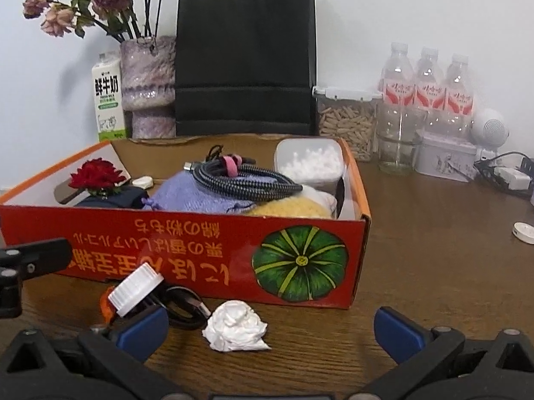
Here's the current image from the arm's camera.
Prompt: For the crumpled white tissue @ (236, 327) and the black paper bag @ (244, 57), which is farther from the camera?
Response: Checking the crumpled white tissue @ (236, 327) against the black paper bag @ (244, 57), the farther from the camera turns out to be the black paper bag.

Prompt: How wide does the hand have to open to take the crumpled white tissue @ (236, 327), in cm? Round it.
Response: The crumpled white tissue @ (236, 327) measures 4 cm across.

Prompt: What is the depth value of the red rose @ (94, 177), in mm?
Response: The range from the camera to the red rose @ (94, 177) is 284 mm.

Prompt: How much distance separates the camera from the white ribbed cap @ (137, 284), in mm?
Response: The camera is separated from the white ribbed cap @ (137, 284) by 187 mm.

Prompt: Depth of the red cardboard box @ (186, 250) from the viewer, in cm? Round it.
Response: Measured from the camera, the red cardboard box @ (186, 250) is 20 cm away.

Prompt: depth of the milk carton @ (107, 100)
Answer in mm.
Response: The range from the camera to the milk carton @ (107, 100) is 589 mm.

